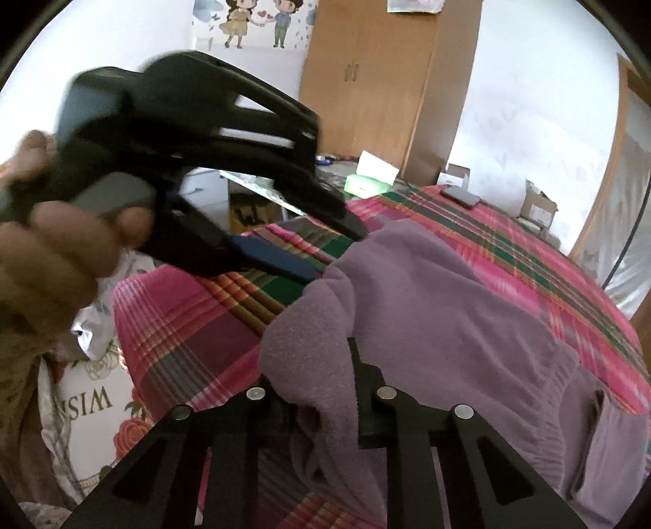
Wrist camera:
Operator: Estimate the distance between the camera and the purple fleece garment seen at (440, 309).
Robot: Close to 0.158 m.
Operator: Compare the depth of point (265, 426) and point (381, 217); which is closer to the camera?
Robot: point (265, 426)
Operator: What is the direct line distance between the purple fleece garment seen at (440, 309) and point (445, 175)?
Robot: Approximately 1.475 m.
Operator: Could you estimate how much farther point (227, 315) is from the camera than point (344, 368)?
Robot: Around 0.073 m, I think.
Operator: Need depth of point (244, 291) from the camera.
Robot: About 0.176 m.
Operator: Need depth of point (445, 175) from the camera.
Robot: It's 1.301 m away.
